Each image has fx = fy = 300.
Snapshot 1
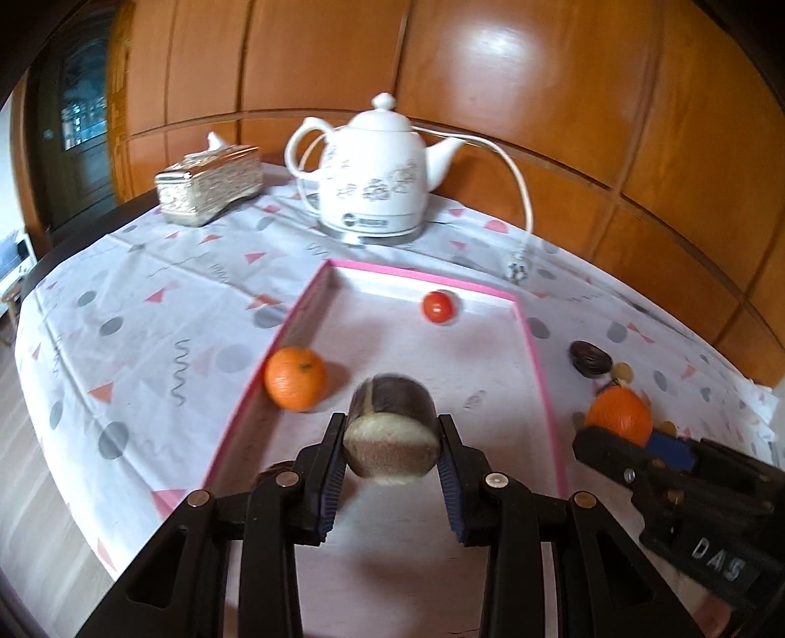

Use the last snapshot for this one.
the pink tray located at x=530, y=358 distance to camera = 21.6 cm
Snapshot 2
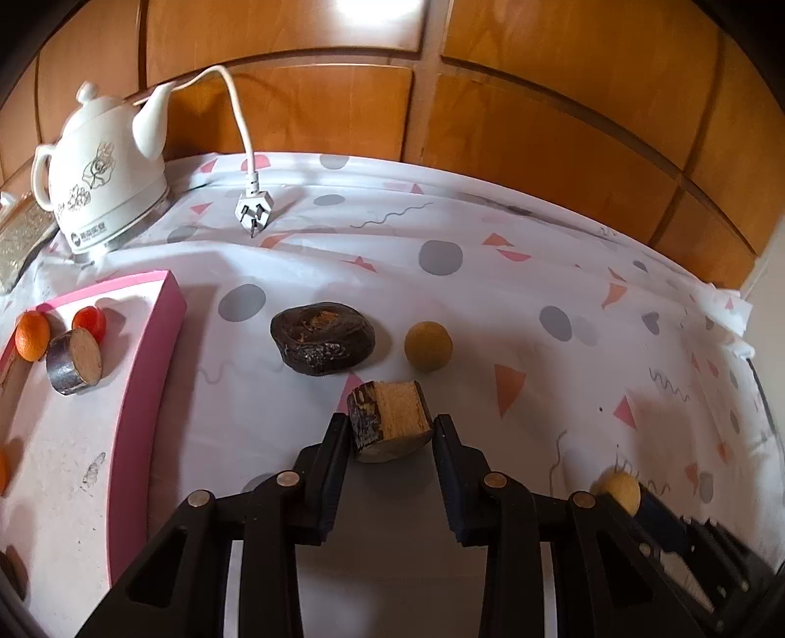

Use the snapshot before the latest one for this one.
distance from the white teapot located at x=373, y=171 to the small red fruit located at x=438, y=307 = 18.3 cm
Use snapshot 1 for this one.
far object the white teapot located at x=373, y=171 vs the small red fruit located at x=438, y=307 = the white teapot
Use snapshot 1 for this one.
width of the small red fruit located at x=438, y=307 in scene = 2.8 cm
